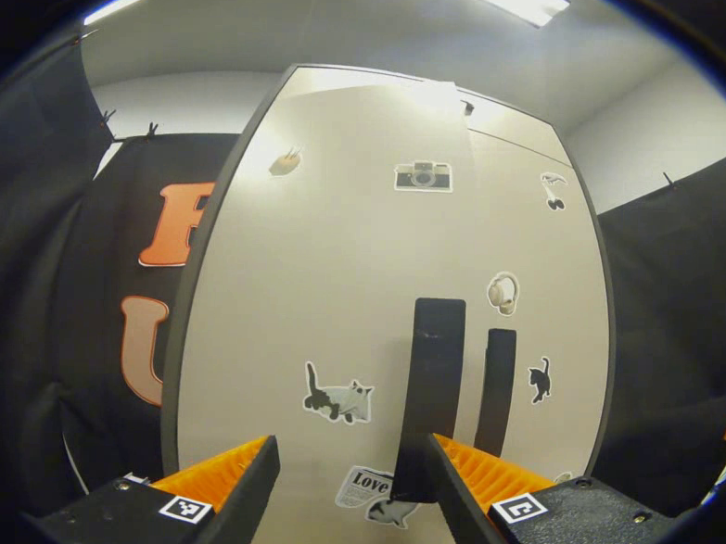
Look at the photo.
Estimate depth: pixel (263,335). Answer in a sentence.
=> Pixel (263,335) sits about 24.1cm away.
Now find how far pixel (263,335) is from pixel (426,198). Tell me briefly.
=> About 23.3cm.
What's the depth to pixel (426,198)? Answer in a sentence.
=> It's roughly 31.7cm from the lens.
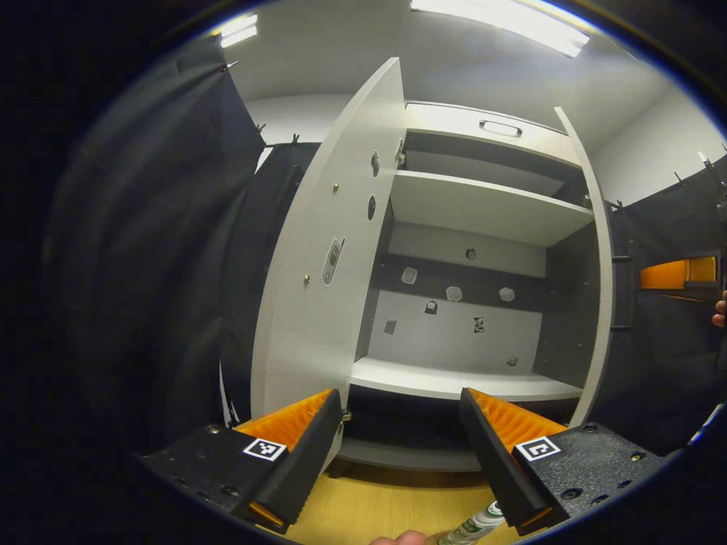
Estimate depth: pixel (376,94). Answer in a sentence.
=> Pixel (376,94) sits about 25.6cm away.
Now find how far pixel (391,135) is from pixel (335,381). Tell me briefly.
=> About 46.7cm.
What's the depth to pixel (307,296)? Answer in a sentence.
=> It's roughly 20.1cm from the lens.
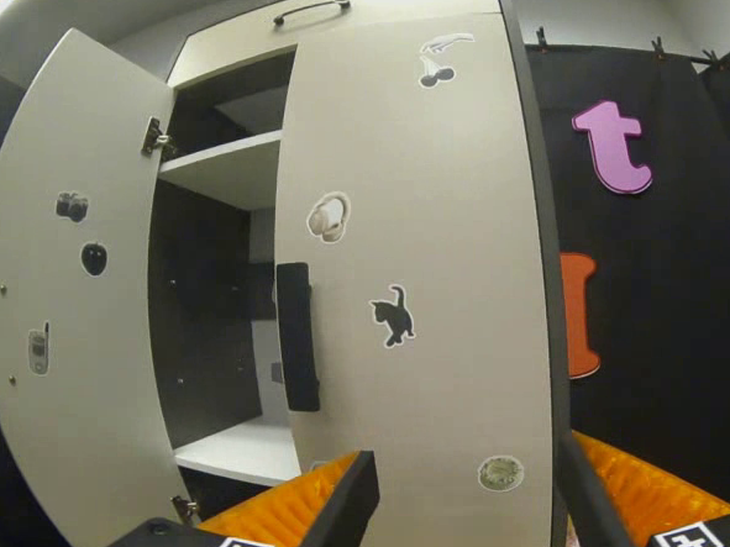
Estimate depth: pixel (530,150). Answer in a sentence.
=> Pixel (530,150) sits about 32.7cm away.
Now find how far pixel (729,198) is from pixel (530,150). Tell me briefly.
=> About 81.4cm.
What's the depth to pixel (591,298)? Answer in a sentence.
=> It's roughly 77.9cm from the lens.
